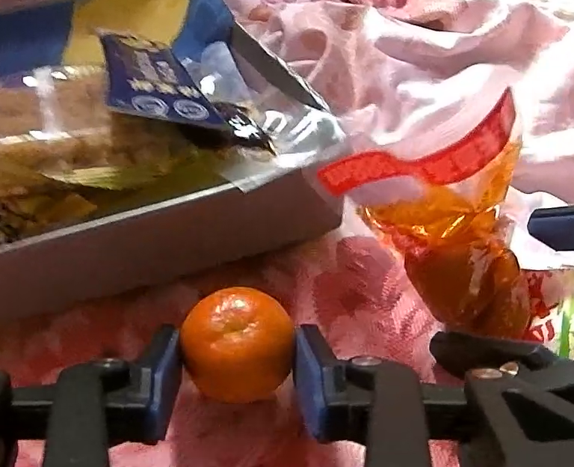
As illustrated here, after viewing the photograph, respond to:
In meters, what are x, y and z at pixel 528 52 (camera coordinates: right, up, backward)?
(0.164, 0.118, -0.332)

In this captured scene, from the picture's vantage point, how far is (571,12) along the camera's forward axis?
1.087 feet

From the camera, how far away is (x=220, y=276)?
206 millimetres

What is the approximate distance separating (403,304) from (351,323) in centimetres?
2.5

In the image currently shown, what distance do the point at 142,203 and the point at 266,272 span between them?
0.176ft

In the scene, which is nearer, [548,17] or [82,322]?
[82,322]

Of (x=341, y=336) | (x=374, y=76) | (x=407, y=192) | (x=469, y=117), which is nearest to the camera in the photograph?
(x=407, y=192)

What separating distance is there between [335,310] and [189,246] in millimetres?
58

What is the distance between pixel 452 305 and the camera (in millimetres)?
183

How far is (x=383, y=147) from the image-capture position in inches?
11.05

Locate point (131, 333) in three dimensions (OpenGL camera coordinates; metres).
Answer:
(-0.055, -0.036, -0.189)

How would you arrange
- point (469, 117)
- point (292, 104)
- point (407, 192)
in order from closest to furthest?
1. point (407, 192)
2. point (292, 104)
3. point (469, 117)

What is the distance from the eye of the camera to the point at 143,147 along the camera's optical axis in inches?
7.73

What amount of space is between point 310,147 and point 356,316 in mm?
64

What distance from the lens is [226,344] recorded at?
143mm

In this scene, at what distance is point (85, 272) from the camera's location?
17.3 centimetres

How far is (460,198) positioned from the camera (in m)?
0.165

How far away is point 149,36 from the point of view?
339mm

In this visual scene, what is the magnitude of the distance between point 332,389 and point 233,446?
7.5cm

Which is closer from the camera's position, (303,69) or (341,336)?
(341,336)

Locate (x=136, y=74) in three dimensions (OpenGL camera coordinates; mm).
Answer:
(-61, 65, -213)

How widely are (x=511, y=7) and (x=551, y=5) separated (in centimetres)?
4.6

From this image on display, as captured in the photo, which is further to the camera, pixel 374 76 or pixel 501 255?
pixel 374 76
